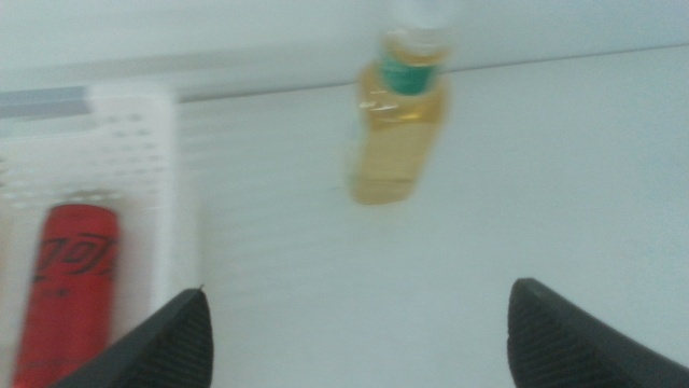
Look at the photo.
[request] distance from fingertips to the yellow bottle at column 393, row 140 (cm)? Answer in JSON.
[reply] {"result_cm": 23.2}
[request] distance from fingertips to the can at column 73, row 286 (cm)? Answer in JSON.
[reply] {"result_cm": 28.1}
[request] distance from fingertips to the dustbin at column 162, row 140 (cm)? Answer in JSON.
[reply] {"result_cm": 26.6}
